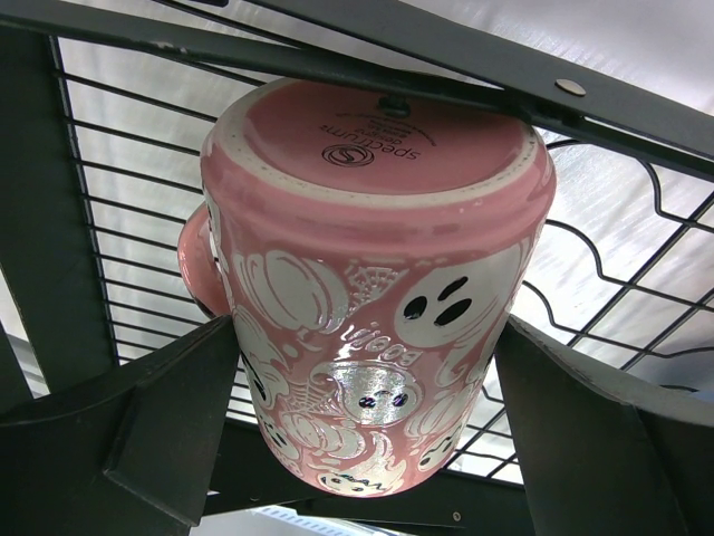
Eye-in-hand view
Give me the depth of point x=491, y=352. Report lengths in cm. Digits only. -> 11.8
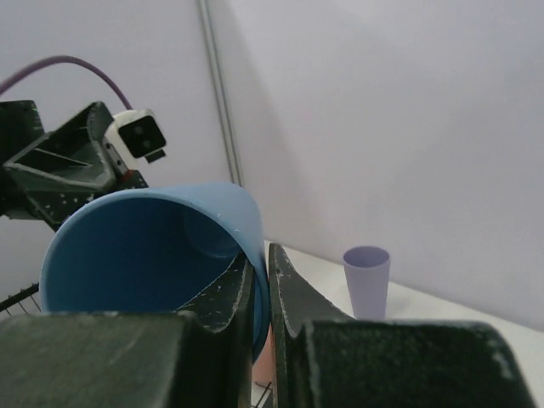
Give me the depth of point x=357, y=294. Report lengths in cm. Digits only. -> 61.2
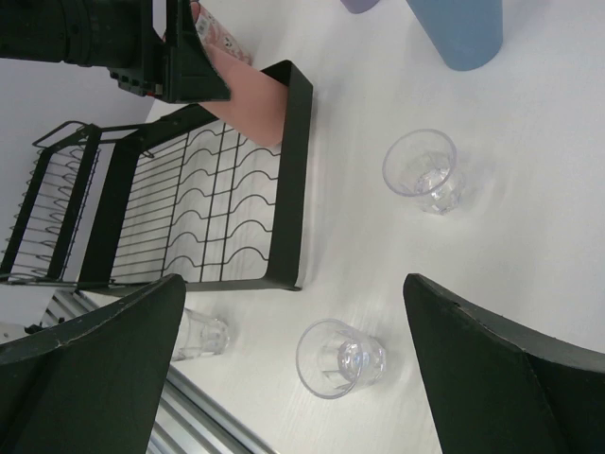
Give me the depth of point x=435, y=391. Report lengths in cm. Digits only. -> 11.7
